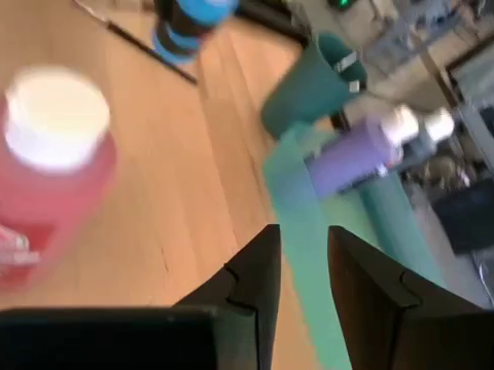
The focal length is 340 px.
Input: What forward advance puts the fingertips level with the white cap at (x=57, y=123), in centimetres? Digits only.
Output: 0.8
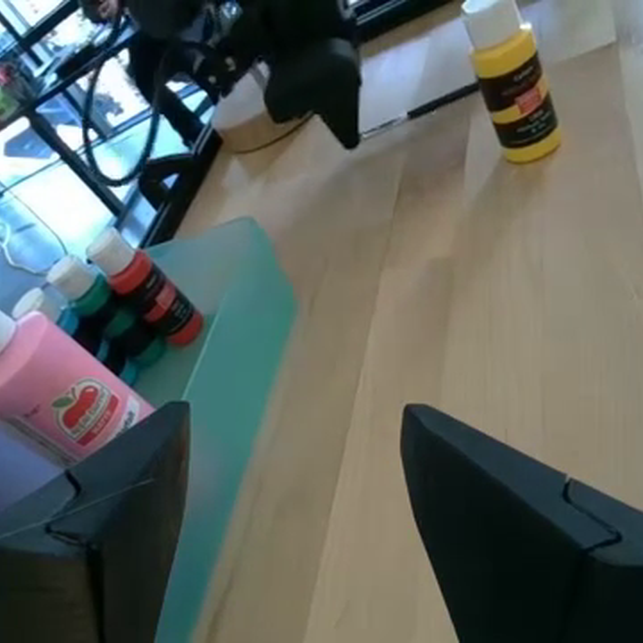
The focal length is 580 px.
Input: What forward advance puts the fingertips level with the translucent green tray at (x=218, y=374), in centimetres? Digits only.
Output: 18.8
